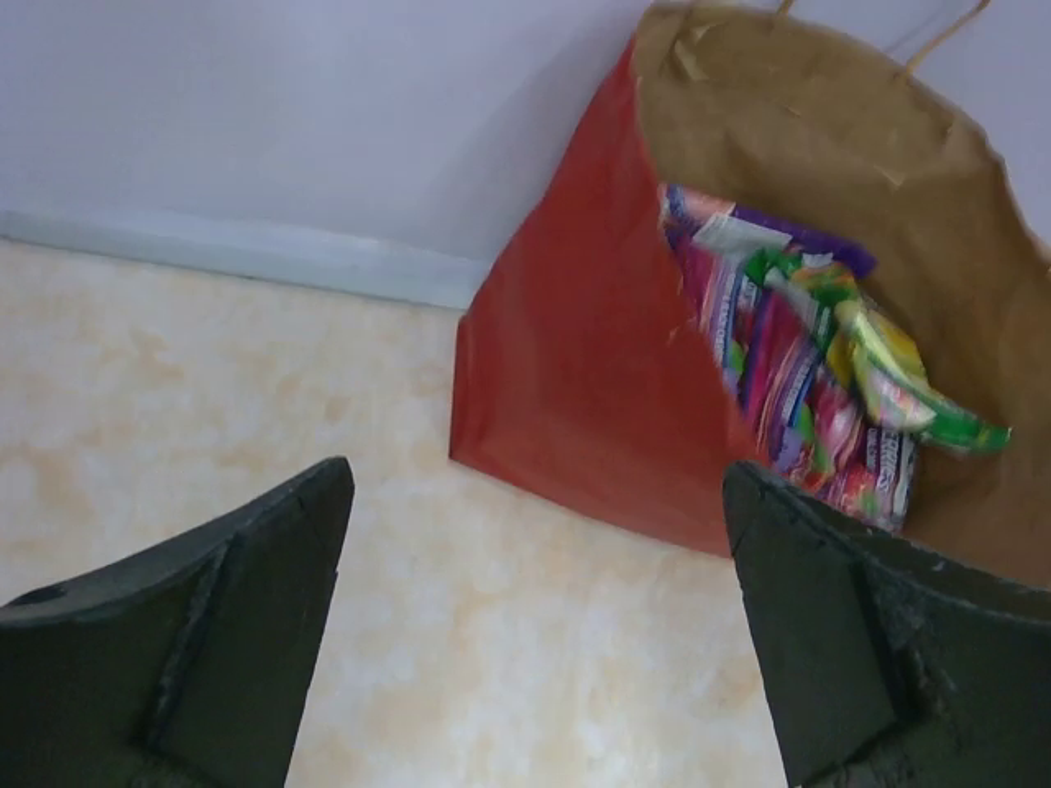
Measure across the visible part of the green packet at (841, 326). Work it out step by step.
Physical size ≈ 16.4 cm
Edges: (764, 250), (969, 452)
Size in the image = √((969 − 764)² + (452 − 250)²) = 288 px
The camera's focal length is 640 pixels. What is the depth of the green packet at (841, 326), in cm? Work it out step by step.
Distance from the camera = focal length × physical size ÷ size in the image = 640 × 16.4 ÷ 288 = 36.4 cm
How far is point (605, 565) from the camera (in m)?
0.45
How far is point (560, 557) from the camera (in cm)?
44.3
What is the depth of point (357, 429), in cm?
44.6
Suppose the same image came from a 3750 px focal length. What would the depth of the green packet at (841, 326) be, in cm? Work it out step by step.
Distance from the camera = focal length × physical size ÷ size in the image = 3750 × 16.4 ÷ 288 = 213.5 cm
